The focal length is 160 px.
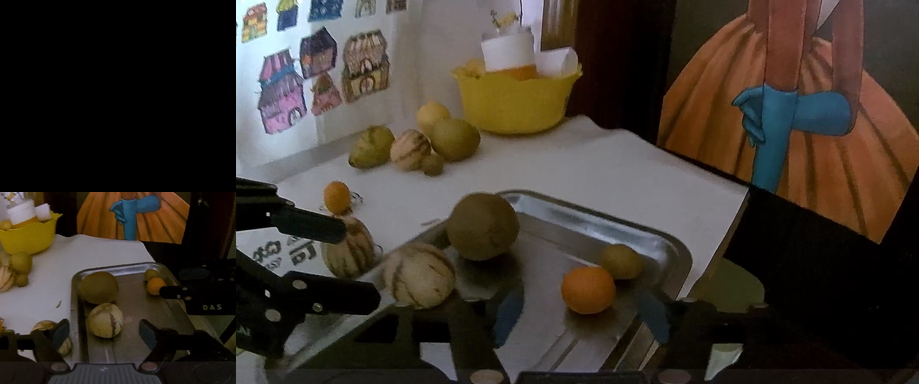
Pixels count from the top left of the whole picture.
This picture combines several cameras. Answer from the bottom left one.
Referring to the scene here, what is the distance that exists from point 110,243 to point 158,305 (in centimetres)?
29.6

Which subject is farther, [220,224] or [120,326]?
[220,224]

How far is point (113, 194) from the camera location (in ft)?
2.059

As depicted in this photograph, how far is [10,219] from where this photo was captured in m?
0.314

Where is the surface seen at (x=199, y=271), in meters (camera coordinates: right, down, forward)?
(0.130, -0.025, 0.218)

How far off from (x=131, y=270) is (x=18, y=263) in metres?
0.246

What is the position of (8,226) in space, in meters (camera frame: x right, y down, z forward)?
(-0.307, -0.176, 0.331)

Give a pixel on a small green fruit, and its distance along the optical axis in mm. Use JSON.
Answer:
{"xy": [151, 274], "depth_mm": 293}

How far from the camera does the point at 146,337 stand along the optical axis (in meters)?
0.119

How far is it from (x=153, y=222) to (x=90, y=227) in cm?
32.8

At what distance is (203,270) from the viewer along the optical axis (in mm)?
216

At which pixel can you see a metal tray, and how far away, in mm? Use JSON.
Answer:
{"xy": [130, 267], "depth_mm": 334}

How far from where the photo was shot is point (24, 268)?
0.930ft

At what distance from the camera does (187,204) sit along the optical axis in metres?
0.689

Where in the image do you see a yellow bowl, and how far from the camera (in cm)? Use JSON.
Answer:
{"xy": [28, 238], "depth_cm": 32.5}

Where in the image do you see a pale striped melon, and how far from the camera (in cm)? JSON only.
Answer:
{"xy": [105, 320], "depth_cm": 18.7}

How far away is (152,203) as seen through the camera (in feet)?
2.203

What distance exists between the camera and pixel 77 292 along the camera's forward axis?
26.7cm

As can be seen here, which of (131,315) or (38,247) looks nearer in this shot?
(131,315)

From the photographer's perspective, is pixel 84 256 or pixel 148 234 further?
pixel 148 234

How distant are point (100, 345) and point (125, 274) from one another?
0.176m

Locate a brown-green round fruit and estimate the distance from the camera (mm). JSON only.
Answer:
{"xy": [99, 287], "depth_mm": 236}
